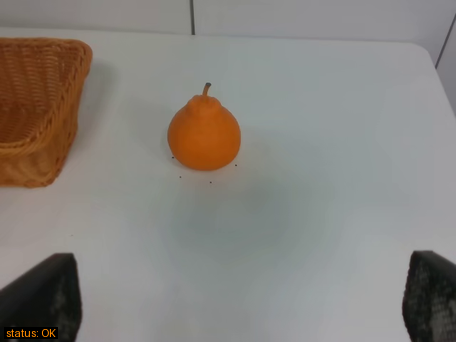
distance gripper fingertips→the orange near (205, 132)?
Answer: ~349 mm
